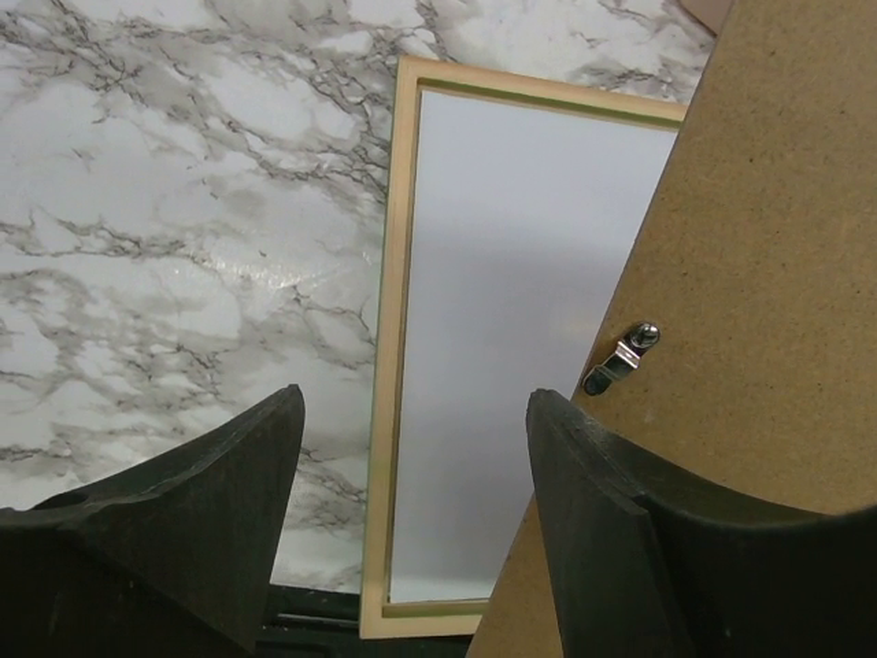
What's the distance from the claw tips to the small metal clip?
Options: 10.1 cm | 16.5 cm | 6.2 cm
6.2 cm
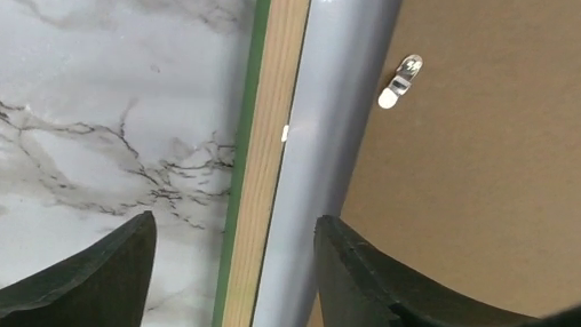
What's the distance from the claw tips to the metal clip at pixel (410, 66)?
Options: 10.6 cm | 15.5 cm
10.6 cm
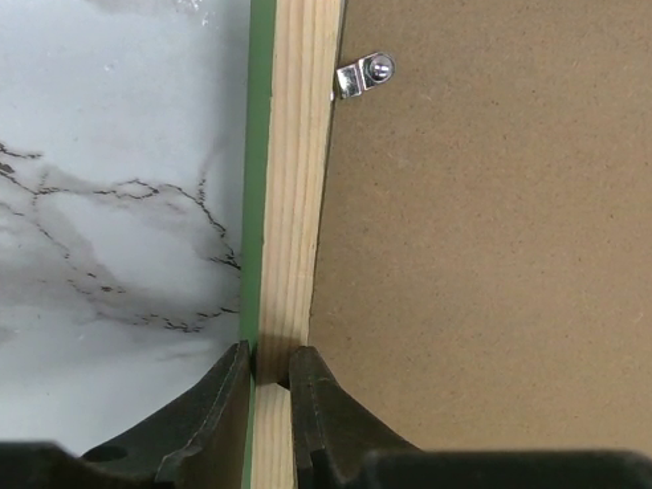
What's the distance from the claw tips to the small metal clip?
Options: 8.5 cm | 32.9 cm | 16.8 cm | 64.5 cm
8.5 cm
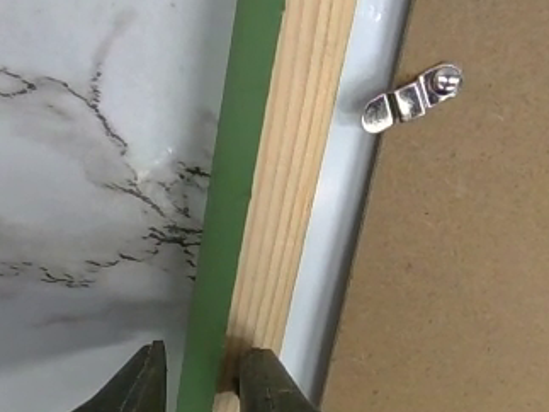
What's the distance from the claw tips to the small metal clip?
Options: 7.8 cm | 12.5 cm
7.8 cm
